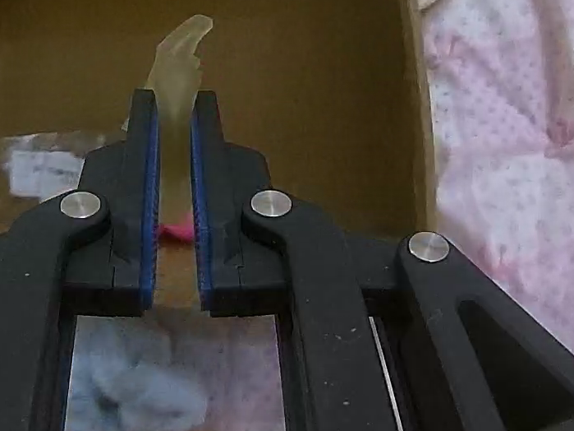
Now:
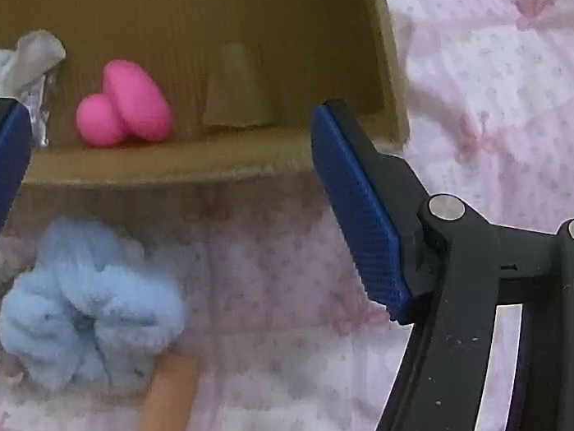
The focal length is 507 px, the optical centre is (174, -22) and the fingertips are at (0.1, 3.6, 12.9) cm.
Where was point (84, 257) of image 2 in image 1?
[119, 350]
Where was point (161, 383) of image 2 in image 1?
out of view
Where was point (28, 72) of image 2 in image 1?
[71, 158]
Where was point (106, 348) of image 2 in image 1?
[128, 428]
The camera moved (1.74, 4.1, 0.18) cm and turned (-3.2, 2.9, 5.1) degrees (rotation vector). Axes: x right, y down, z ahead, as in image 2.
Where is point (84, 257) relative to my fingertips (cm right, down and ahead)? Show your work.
In image 1: (119, 350)
Lens distortion: too large to triangulate
Depth by eye ≈ 18.6 cm
Right of the camera ≈ -3.7 cm
Down from the camera ≈ 11.6 cm
From the fingertips = (right, down, depth) - fingertips = (-3.7, 11.6, 18.6) - (0.1, 3.6, 12.9) = (-3.8, 8.0, 5.7) cm
Between the fingers? no
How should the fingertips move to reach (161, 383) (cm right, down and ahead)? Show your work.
In image 1: out of view, so can't triangulate
Depth by eye ≈ 16.9 cm
Right of the camera ≈ -0.6 cm
Down from the camera ≈ 17.6 cm
From the fingertips = (right, down, depth) - fingertips = (-0.6, 17.6, 16.9) - (0.1, 3.6, 12.9) = (-0.7, 14.0, 4.0) cm
Between the fingers? no
